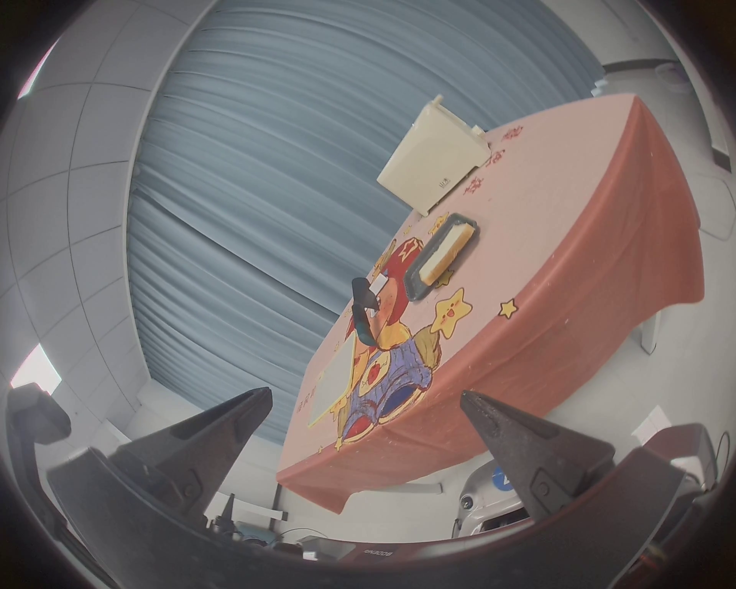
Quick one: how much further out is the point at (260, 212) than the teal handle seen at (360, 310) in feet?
around 2.3 feet
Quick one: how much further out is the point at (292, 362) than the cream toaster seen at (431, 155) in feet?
around 4.5 feet
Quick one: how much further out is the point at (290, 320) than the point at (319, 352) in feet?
around 1.9 feet
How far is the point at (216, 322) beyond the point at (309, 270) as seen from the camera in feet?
around 0.7 feet
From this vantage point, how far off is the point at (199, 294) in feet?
around 4.5 feet
